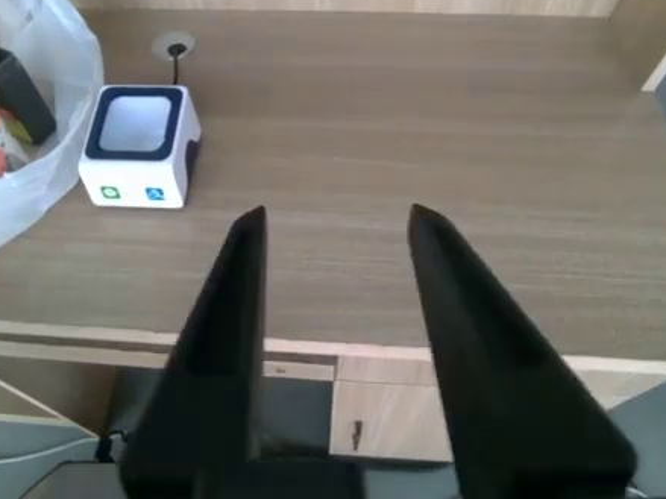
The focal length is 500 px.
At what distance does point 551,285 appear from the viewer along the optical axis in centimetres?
46.4

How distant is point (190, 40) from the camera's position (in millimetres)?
635

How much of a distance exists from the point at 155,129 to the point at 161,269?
135 millimetres

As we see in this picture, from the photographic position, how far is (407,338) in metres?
0.428

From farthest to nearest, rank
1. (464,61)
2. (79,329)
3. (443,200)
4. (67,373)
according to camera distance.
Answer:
(67,373) → (464,61) → (443,200) → (79,329)

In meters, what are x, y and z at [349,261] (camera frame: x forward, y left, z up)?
(0.467, -0.015, -0.011)

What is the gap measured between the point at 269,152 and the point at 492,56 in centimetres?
31.8

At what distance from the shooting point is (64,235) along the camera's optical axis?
0.468 metres

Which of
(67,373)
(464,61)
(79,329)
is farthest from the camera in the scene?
(67,373)

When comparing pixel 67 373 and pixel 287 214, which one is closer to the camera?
pixel 287 214

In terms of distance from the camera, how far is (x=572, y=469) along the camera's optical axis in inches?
2.69

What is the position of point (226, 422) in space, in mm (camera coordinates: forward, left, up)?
(71, 15, -25)

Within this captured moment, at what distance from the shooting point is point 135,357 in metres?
0.535

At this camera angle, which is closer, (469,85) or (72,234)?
(72,234)

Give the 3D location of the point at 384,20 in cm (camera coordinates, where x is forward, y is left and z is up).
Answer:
(66.8, -6.9, 30.8)

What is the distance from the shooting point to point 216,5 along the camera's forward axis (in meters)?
0.667

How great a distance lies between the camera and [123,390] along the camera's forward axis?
3.564ft

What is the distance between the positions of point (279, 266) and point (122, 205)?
0.173 meters

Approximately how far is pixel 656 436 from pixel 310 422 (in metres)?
0.759

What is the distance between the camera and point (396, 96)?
0.591 metres

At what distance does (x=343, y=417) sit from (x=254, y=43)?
1.781 feet

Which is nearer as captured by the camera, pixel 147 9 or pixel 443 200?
pixel 443 200

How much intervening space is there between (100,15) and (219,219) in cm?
40.5
